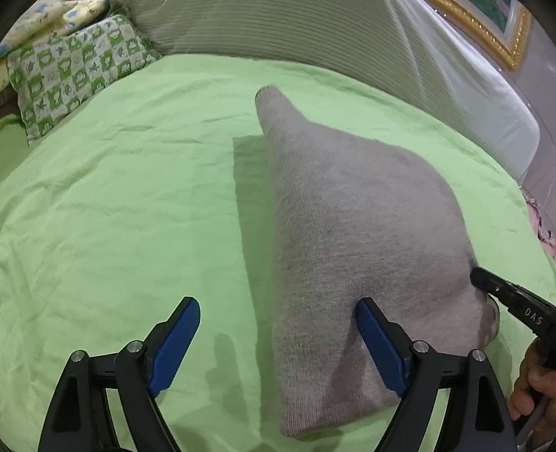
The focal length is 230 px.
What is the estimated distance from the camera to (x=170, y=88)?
32.0cm

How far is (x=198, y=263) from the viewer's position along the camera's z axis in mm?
164

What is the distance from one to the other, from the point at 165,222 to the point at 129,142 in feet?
0.480

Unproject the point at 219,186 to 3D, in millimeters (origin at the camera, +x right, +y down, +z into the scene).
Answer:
(-57, -38, 214)

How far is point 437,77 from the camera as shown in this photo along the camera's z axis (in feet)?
1.184

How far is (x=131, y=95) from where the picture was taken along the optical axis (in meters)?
0.297

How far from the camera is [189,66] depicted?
0.378 m

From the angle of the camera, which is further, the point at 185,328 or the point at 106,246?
the point at 106,246

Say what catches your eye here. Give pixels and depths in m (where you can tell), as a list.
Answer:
- grey sweater [355,249]
- bed [116,212]: 0.173 m
- checked green pillow [72,79]

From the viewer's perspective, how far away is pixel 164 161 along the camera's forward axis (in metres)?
0.221

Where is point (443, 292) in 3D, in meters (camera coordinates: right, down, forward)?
(0.136, 0.053, 0.144)

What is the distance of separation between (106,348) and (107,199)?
0.467 ft

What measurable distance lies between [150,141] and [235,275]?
0.203 metres

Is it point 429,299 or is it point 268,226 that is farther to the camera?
point 268,226

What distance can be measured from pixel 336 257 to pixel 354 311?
0.032 metres

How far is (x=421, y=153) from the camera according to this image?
1.062 ft

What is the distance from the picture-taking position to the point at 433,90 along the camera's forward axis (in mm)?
390
